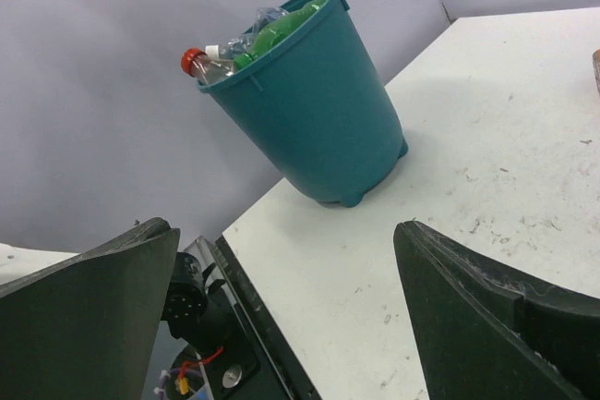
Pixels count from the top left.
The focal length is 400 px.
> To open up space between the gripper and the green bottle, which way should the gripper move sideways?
right
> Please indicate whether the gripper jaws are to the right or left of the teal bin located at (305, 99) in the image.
left
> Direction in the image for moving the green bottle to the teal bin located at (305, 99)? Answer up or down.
down
